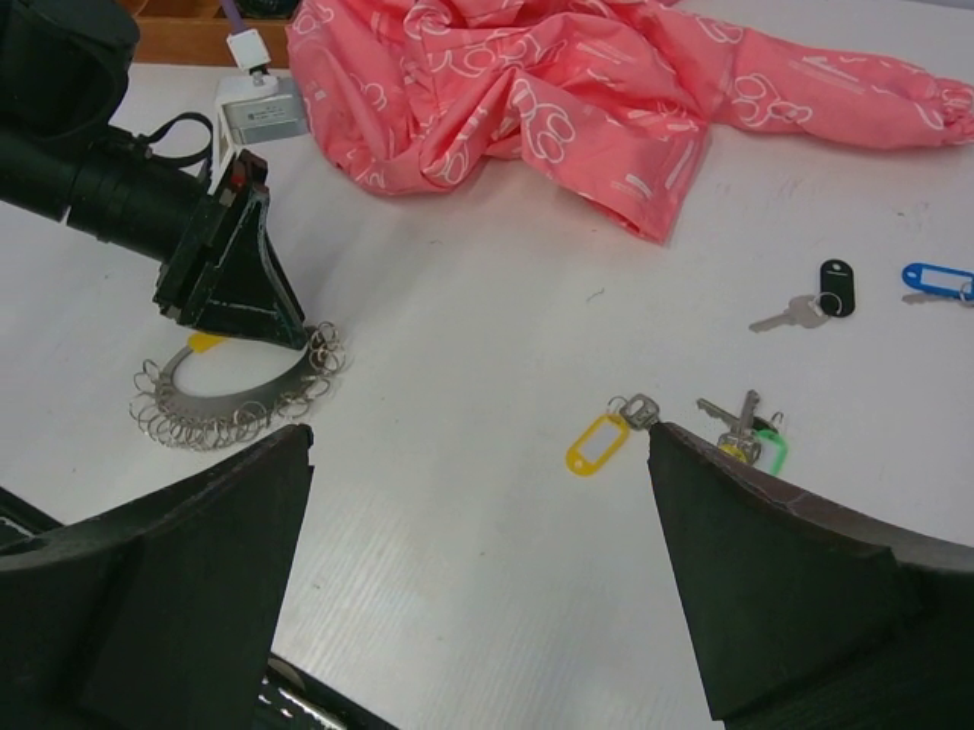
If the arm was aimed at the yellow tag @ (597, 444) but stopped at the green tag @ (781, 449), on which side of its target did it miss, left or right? right
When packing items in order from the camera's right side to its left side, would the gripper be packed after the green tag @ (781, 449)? yes
